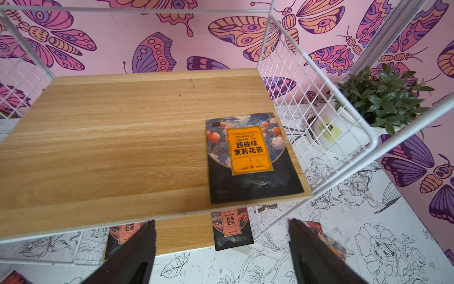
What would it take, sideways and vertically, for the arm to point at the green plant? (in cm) right by 32.2 centimeters / up by 1.3 centimeters
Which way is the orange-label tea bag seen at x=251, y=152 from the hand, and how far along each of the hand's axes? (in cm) right by 2.6 centimeters / up by 0.8 centimeters / forward by 7.3 centimeters
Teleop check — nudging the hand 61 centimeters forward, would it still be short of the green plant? no
